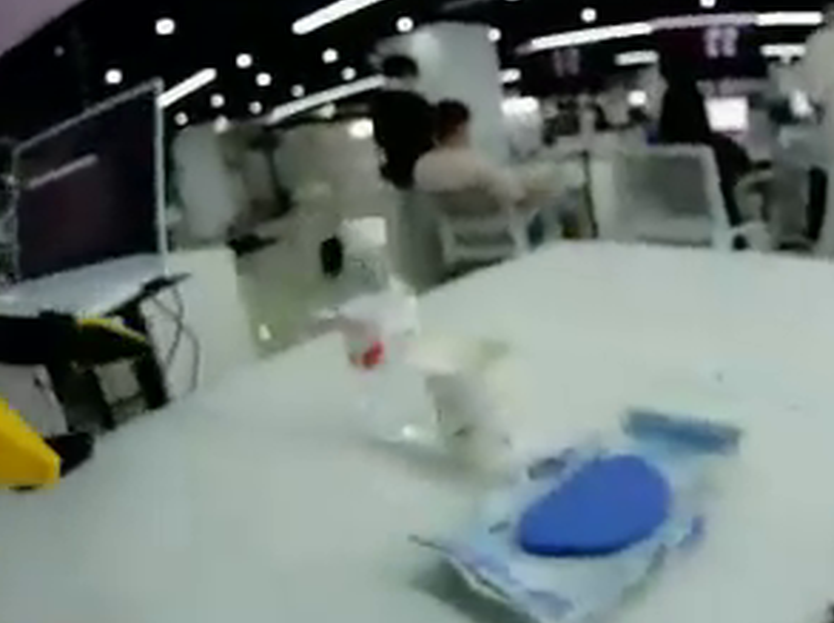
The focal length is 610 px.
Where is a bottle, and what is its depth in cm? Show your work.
Location: (377, 317)
Opposite edges: (347, 335), (417, 326)
Size in pixels = √((417 - 347)² + (335 - 326)²) = 71 px
Real size ≈ 5.3 cm
Depth = focal length × real size / size in pixels = 610 × 5.3 / 71 = 45.5 cm
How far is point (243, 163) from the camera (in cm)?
510.7
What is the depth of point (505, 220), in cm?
285.7
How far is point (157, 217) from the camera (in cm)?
64.0
